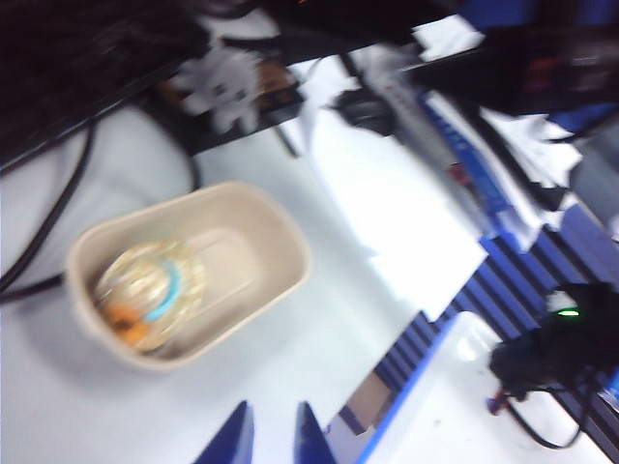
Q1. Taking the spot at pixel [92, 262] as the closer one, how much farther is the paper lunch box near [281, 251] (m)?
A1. ~0.095 m.

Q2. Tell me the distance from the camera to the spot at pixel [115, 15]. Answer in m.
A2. ~0.419 m.

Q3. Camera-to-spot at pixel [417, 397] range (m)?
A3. ~0.424 m.

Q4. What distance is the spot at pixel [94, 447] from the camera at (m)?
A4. ~0.268 m.

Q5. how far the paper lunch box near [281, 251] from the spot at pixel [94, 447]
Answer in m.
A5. ~0.197 m.

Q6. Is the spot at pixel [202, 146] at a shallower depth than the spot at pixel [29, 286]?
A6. No.

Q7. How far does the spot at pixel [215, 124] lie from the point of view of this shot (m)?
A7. ~0.431 m.

